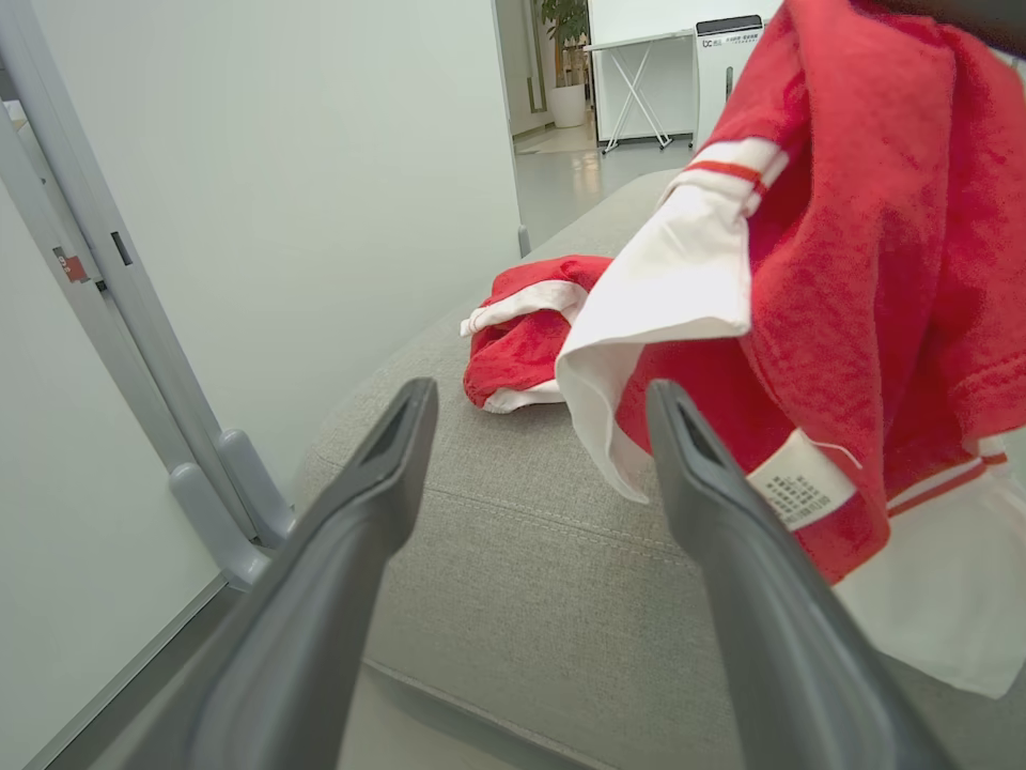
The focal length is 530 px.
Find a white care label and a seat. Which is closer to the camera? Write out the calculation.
White care label: pixel (798, 487), depth: about 14.9 cm
Seat: pixel (506, 557), depth: about 34.1 cm
Compare the depths: 14.9 < 34.1
Answer: white care label
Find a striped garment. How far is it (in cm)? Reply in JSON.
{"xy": [890, 266], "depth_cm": 13.6}
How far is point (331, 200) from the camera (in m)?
0.786
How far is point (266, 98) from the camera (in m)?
0.668
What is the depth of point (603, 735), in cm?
35.6
